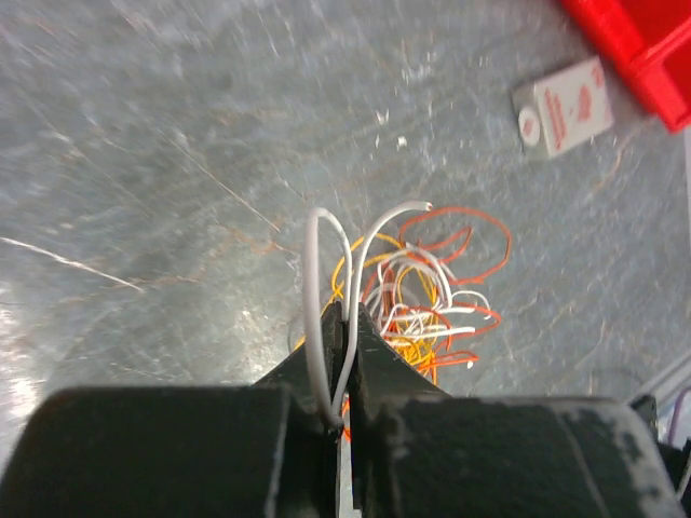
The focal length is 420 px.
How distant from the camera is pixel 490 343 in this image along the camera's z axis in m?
0.391

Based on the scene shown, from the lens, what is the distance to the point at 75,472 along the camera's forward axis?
3.0cm

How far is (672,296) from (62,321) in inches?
27.51

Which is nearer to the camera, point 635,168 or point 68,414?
point 68,414

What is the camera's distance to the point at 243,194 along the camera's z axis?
10.40 inches

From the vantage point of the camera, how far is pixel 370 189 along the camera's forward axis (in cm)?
31.3

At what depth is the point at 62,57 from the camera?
0.212 metres

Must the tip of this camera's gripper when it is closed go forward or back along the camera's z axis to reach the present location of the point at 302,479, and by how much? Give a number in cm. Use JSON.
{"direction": "back", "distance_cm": 10.0}

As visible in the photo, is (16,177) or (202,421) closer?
(202,421)

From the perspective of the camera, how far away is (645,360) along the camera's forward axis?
0.551 m

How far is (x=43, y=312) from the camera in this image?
213mm

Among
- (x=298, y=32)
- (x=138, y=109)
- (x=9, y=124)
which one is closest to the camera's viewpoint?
(x=9, y=124)

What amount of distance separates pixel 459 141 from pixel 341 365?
11.98 inches

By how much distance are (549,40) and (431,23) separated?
6.13 inches

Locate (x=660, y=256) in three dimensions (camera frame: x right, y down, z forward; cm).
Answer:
(41.1, -0.5, 56.0)

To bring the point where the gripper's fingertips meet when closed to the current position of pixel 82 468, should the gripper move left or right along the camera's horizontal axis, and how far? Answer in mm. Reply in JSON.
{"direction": "left", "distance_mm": 17}

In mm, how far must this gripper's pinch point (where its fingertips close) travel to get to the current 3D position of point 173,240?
142

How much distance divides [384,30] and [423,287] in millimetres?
198

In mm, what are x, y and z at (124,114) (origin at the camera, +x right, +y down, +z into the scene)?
(-124, -79, 228)

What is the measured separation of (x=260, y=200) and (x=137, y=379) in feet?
0.417

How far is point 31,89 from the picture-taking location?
20.7 centimetres

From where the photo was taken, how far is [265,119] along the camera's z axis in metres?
0.269

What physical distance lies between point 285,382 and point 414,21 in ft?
1.078

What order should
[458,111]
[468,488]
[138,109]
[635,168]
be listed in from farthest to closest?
[635,168], [458,111], [138,109], [468,488]

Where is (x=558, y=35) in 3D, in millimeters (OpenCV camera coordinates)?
(208, -227, 422)

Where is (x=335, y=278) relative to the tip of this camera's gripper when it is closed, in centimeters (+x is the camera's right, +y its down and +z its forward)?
(-1.0, -0.6, 15.1)

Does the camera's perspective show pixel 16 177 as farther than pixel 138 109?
No
